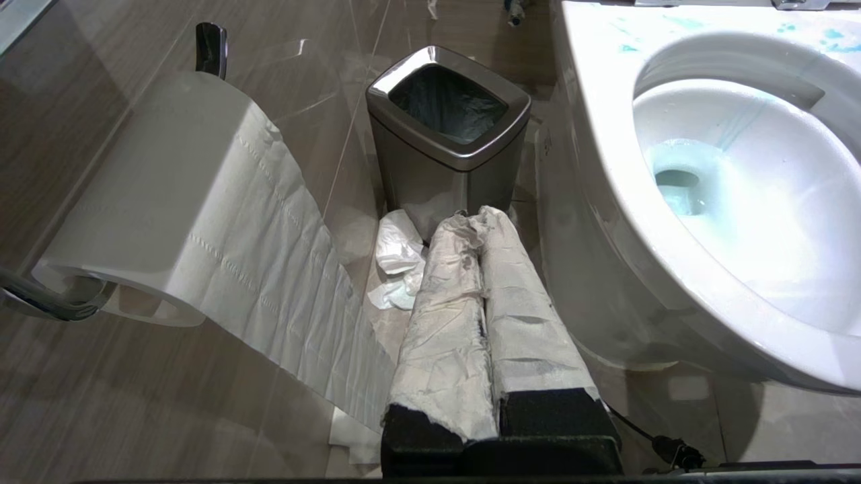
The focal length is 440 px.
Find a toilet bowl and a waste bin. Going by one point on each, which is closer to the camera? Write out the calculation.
Toilet bowl: pixel (697, 145), depth ~ 62.8 cm
Waste bin: pixel (446, 109), depth ~ 75.1 cm
Comparison: 62.8 < 75.1
Answer: toilet bowl
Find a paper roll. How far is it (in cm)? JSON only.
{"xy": [192, 226], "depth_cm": 16.8}
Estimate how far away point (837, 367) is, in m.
0.322
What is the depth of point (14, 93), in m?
0.188
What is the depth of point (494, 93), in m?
0.671
